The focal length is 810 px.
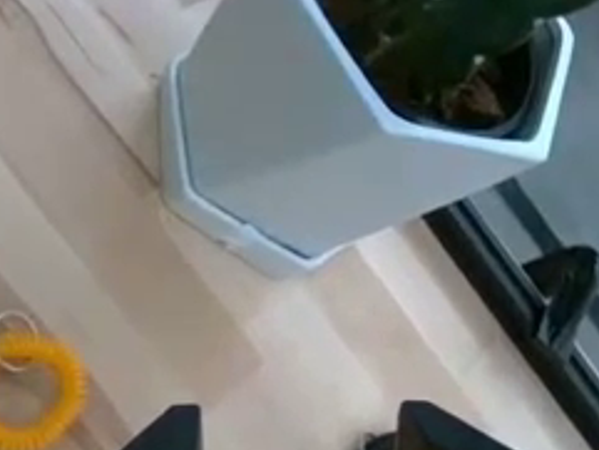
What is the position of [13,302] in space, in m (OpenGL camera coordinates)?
(-0.119, -0.032, -0.327)

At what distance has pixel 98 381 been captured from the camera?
33.4 centimetres

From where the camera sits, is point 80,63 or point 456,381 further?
point 456,381

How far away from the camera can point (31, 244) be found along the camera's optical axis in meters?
0.341

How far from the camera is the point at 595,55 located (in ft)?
7.456

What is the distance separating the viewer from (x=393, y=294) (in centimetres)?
43.7

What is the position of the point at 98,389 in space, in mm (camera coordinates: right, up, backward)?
(-85, -69, -332)

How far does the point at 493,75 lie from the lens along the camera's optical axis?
1.101ft

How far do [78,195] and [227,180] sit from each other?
0.228ft

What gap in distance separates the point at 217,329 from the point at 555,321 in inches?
7.89

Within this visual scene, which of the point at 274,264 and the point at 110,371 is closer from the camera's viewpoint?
the point at 110,371

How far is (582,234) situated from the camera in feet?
6.511

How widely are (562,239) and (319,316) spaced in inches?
64.77

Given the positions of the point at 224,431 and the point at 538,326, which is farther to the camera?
the point at 538,326

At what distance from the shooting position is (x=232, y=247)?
0.386 m

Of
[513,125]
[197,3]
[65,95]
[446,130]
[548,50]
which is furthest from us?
[197,3]

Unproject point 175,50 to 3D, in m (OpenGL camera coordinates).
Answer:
(-0.064, 0.088, -0.420)

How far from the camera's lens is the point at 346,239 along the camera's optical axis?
1.207 ft

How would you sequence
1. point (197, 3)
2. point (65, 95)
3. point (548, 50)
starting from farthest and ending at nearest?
point (197, 3)
point (65, 95)
point (548, 50)

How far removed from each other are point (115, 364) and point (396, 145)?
0.501 ft

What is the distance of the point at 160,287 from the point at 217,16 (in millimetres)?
121

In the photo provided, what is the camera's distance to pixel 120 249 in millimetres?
362

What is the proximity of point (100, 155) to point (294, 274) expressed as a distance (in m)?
0.108
